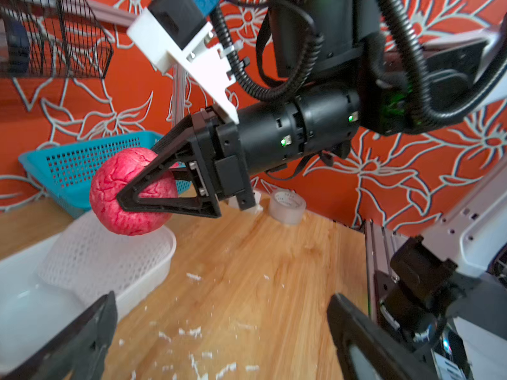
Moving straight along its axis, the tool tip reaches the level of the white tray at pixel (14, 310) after 12.5 cm.
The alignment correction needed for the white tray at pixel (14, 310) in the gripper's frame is 28.9 cm left and 19.1 cm down.
